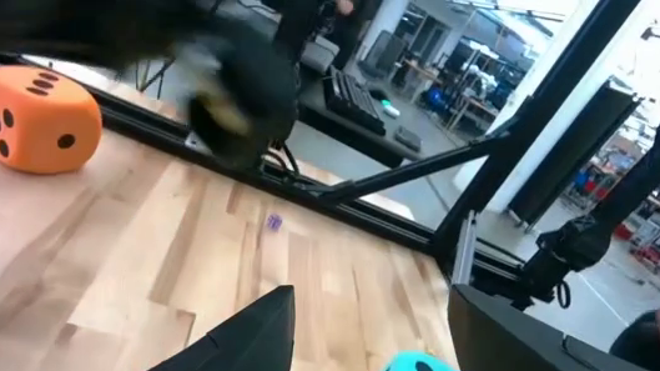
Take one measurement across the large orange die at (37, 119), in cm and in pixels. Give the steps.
True size ~ 10.8 cm
Edges: (37, 68), (37, 174)
Size in pixels = 174 - 68 = 106 px
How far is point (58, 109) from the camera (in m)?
0.378
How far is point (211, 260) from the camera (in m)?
0.426
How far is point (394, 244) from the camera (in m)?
0.680
